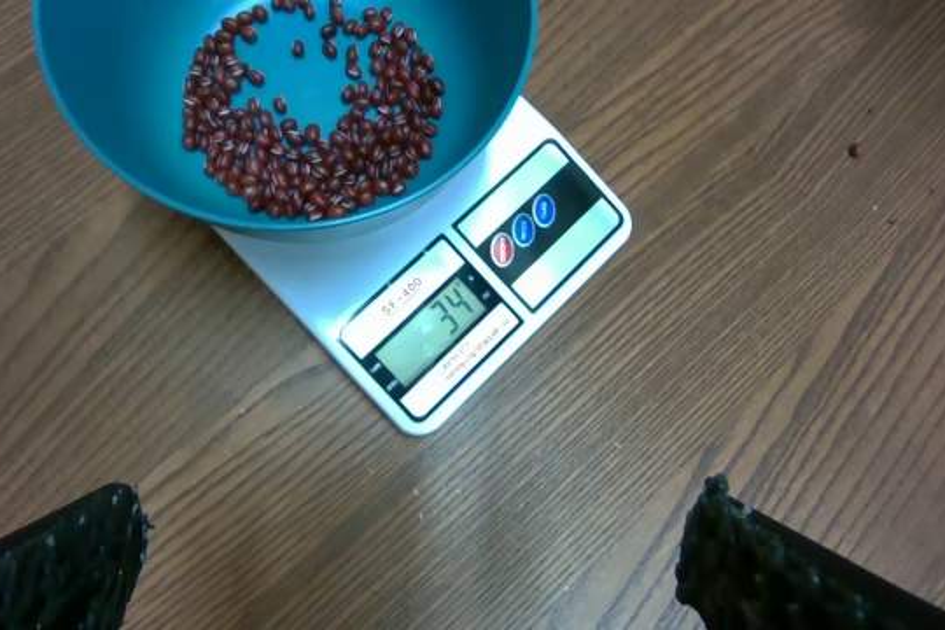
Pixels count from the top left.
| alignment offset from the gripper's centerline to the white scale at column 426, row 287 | Right by 0.2 cm, down by 3.0 cm. |
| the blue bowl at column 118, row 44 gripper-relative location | Left by 11.6 cm, up by 7.1 cm, forward by 16.8 cm. |
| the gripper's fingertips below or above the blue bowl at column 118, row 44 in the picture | Below. |
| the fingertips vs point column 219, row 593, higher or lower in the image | Higher. |
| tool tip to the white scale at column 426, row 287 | 16.9 cm. |
